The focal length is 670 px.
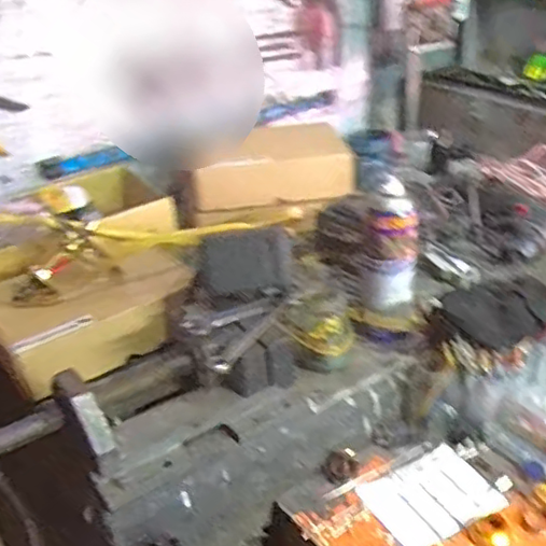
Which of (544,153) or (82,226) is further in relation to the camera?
(544,153)

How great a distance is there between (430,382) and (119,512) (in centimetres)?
39.2

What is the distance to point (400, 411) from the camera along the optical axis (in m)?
0.837

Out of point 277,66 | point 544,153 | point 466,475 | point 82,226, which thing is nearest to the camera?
point 466,475

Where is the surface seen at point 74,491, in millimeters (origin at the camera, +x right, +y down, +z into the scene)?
(-302, 336, 1032)

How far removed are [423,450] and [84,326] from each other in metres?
0.460

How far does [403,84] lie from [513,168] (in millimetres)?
503

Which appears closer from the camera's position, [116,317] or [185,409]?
[185,409]

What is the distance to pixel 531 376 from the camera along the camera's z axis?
838mm

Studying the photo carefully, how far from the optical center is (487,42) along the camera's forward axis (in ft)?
5.368

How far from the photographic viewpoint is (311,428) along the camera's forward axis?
79.5 centimetres

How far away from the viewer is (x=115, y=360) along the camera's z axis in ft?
2.971

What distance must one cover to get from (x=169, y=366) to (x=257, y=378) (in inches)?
4.08

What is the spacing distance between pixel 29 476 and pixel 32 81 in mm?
663

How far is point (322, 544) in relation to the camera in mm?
722

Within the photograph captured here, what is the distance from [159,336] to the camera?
0.925 m

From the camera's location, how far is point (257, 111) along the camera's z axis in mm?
1421

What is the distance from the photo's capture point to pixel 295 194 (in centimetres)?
117.2

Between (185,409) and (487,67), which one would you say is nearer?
(185,409)

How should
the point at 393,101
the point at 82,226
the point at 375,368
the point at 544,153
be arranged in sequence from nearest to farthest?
1. the point at 375,368
2. the point at 82,226
3. the point at 544,153
4. the point at 393,101

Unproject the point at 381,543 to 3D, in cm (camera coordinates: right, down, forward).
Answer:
(11.8, 29.3, 70.3)

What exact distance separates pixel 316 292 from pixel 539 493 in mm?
363

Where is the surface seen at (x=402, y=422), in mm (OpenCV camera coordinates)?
(165, 191, 837)
